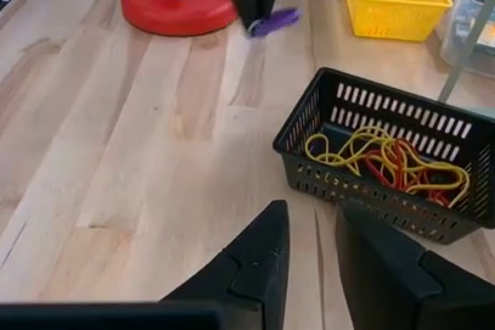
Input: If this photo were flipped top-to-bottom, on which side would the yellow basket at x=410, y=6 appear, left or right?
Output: Right.
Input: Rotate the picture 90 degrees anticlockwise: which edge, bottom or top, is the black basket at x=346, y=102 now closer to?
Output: Top.
